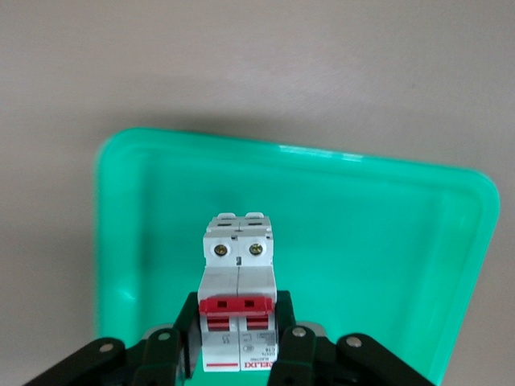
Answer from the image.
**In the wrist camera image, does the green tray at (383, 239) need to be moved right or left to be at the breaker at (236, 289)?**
left

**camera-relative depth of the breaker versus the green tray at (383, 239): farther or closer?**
closer

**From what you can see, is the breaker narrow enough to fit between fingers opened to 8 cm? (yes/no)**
yes

